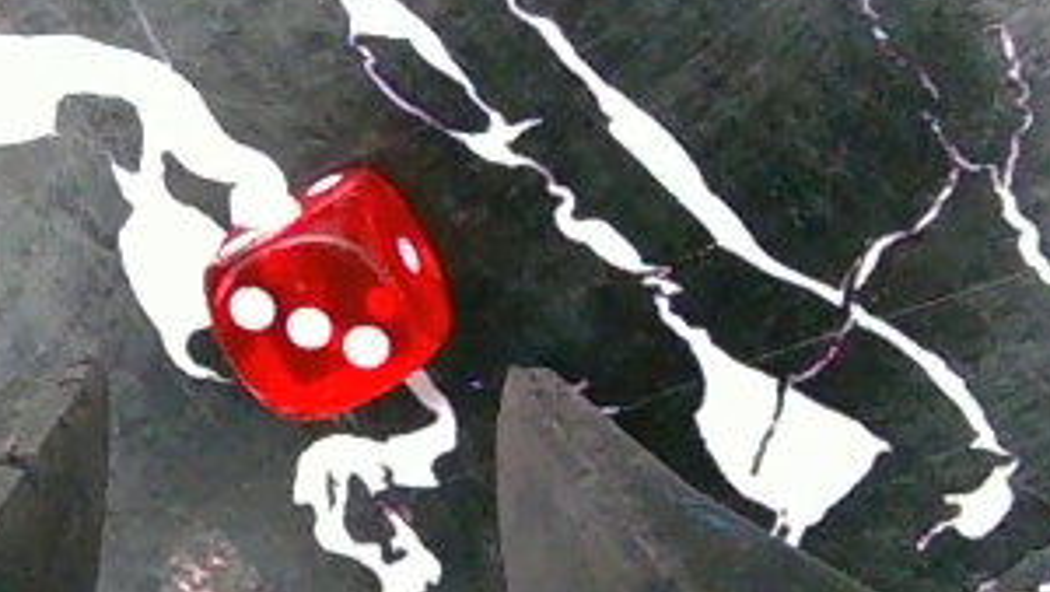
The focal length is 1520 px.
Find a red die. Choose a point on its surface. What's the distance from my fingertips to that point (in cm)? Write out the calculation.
Where the fingertips would meet: pixel (291, 398), depth ~ 14.9 cm
Red die: pixel (327, 288), depth ~ 13.5 cm
Forward = object depth - fingertip depth = 13.5 - 14.9 = -1.4 cm
Right of the fingertips ~ 0.3 cm
Down from the fingertips ~ -1.1 cm
Straight-line distance = sqrt(forward**2 + right**2 + down**2) = sqrt((-1.4)**2 + 0.3**2 + (-1.1)**2) = 1.8 cm
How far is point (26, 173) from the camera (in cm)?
15.5
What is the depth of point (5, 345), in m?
0.162
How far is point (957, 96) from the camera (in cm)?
13.5
